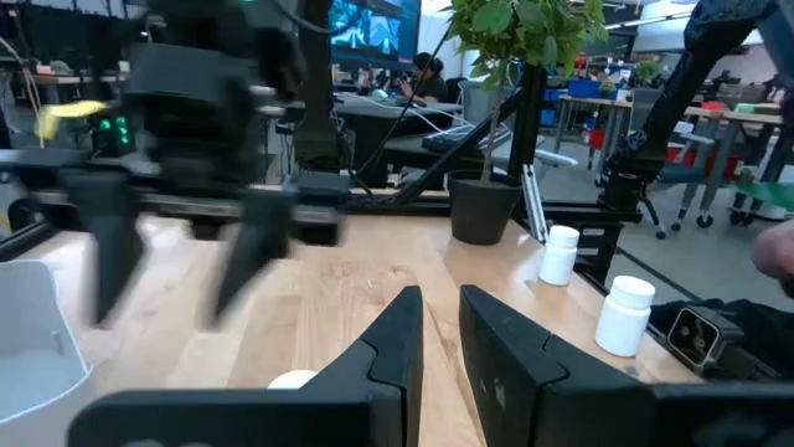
Could the gripper sweep through the whole right half of the photo and hit the bottle located at column 624, row 317? Return JSON. Answer: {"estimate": "yes"}
Scanning sideways across the image, starting from which edge, right or left, would the white cap located at column 633, row 292 turn up sooner? Return JSON. Answer: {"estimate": "right"}
Of the two upright gridlines in a rule-of-thirds overlay, which one, left or right, is more distant from the white cap located at column 633, row 292? Return JSON. Answer: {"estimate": "left"}
